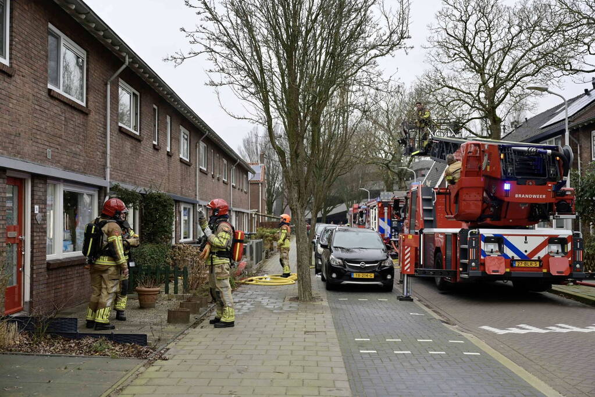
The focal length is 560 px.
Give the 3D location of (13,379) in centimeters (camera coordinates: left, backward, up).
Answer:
(264, -522, -168)

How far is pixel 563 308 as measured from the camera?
435 inches

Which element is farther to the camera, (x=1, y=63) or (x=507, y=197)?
(x=507, y=197)

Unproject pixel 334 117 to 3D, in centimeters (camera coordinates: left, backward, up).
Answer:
(-121, -1830, 266)

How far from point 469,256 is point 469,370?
5.43m

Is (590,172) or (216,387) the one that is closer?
(216,387)

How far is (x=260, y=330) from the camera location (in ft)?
27.2

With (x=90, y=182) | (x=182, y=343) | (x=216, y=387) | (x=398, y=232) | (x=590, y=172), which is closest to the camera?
(x=216, y=387)

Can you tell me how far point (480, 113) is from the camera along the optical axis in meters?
26.1

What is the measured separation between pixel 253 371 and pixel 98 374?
1542 millimetres

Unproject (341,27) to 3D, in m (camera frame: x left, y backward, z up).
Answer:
(-0.88, -11.12, 3.40)

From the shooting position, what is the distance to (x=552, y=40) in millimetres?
20453

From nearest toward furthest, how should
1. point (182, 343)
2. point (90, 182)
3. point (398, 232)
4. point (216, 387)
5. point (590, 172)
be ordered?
point (216, 387) → point (182, 343) → point (90, 182) → point (590, 172) → point (398, 232)

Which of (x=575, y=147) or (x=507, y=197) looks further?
(x=575, y=147)

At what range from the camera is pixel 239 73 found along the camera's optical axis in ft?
37.7

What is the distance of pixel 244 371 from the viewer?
583 cm

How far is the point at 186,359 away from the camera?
20.7 ft

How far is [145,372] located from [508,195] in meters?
8.24

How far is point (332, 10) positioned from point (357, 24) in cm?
58

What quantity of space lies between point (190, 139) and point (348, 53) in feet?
32.8

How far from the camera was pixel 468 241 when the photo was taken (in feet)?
37.1

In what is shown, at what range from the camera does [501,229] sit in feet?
37.6

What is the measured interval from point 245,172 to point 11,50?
100 feet
